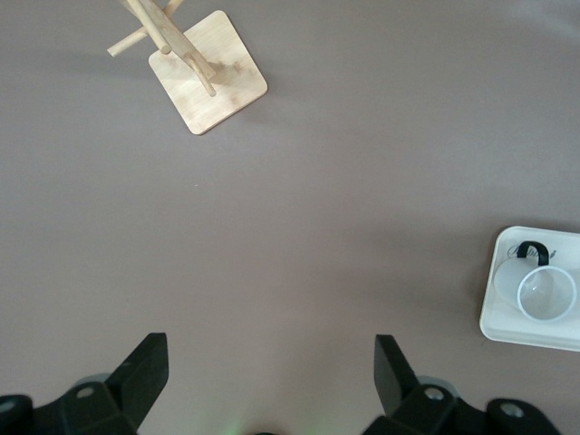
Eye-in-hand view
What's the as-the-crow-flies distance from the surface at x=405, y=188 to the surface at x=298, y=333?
34.4 centimetres
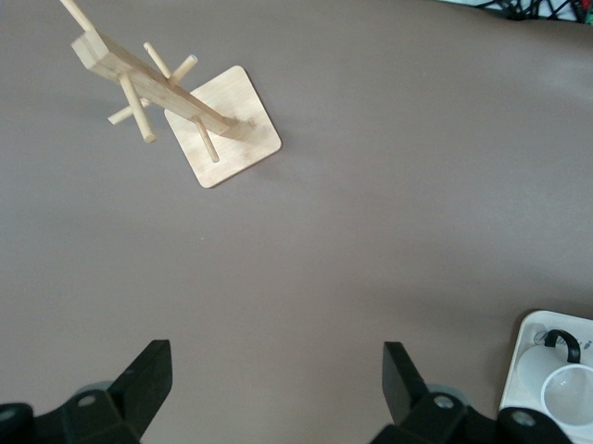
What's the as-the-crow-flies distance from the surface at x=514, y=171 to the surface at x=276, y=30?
46.1 centimetres
